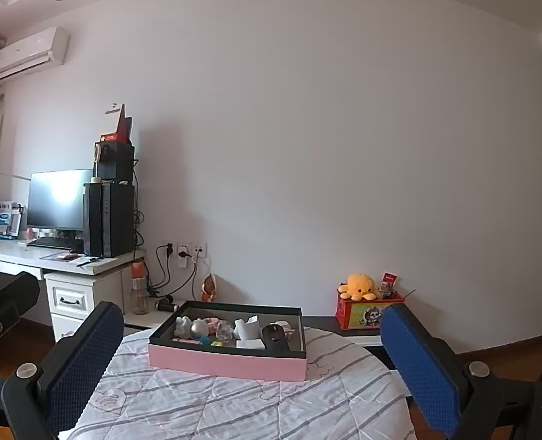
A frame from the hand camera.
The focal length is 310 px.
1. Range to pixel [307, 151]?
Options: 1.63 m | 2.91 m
1.63 m
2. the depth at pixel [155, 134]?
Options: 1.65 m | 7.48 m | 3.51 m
1.65 m
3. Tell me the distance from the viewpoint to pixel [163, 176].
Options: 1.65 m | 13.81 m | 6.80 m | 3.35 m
1.65 m
